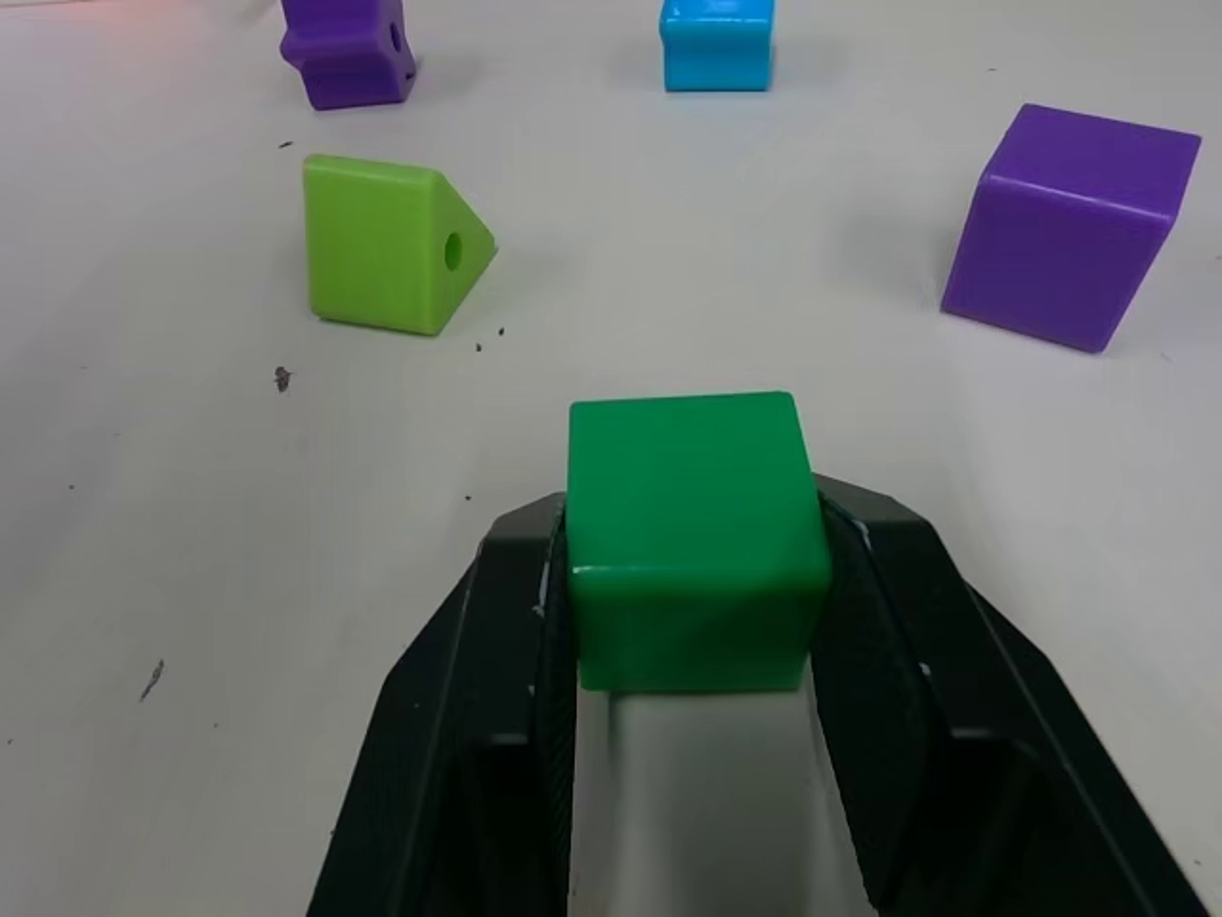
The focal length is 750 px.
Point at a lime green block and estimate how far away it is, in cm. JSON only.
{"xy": [697, 545], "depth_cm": 7.9}
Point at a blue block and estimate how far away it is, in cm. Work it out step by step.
Location: (715, 39)
Endpoints: (663, 45), (770, 45)
Apparent span = 770 - 663 = 107 px
Physical span ~ 2.8 cm
Distance from the camera = focal length * physical span / apparent span = 750 * 2.8 / 107 = 19.6 cm
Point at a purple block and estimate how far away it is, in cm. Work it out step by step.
Location: (1079, 191)
Endpoints: (1035, 335), (1102, 119)
Apparent span = sqrt((1102 - 1035)**2 + (335 - 119)**2) = 226 px
Physical span ~ 3.8 cm
Distance from the camera = focal length * physical span / apparent span = 750 * 3.8 / 226 = 12.6 cm
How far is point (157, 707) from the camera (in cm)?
9.9
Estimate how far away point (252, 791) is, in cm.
9.0
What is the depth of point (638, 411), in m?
0.09
